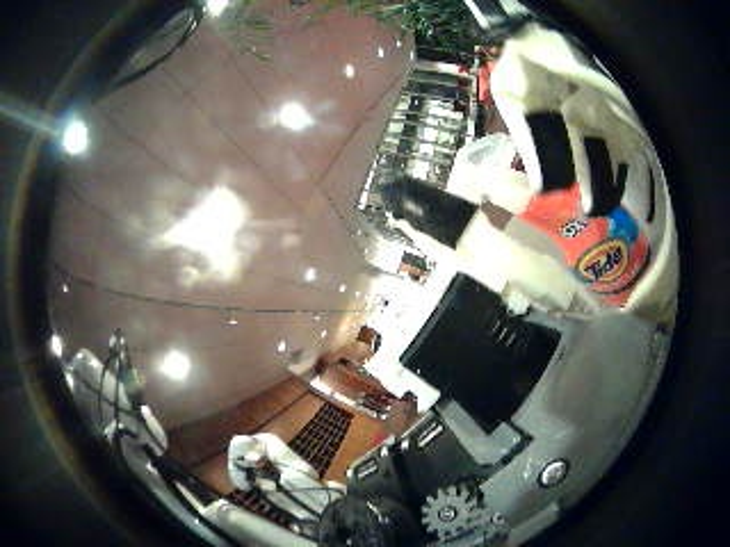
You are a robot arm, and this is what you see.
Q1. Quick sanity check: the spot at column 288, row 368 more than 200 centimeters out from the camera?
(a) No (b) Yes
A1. b

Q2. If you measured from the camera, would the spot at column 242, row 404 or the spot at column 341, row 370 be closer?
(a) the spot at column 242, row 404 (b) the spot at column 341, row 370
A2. a

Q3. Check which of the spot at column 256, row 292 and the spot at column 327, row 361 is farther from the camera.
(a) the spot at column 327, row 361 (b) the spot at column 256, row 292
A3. a

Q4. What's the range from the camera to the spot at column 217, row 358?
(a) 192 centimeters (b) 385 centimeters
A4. a

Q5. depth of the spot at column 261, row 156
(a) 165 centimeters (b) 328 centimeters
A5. a

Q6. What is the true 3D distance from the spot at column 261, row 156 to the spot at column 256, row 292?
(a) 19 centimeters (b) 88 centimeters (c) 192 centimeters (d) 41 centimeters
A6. c

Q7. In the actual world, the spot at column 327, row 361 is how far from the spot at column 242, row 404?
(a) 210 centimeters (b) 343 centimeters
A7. b

